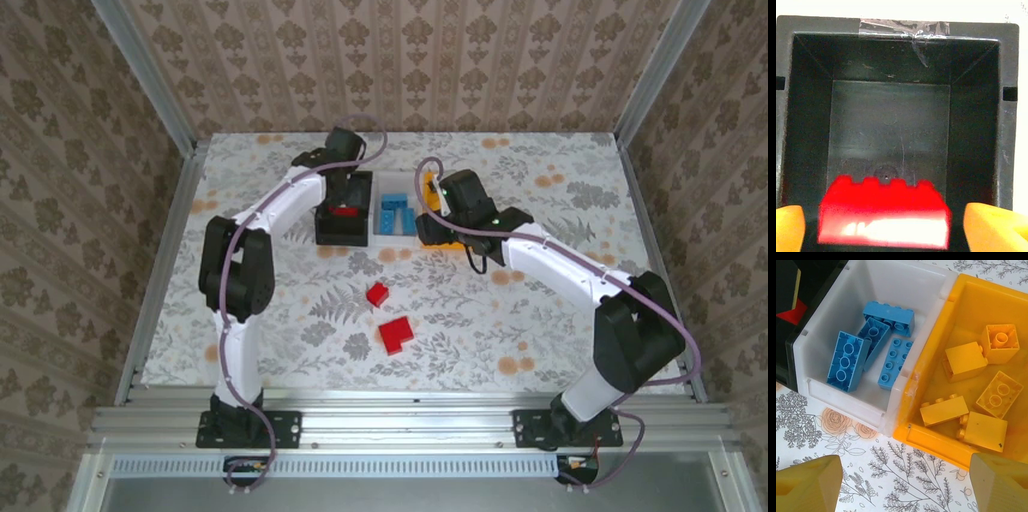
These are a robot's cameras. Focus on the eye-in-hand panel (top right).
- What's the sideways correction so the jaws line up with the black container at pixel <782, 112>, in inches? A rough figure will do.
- left: 2 inches
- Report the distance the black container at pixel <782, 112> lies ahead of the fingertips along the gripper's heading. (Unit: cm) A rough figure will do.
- roughly 3 centimeters
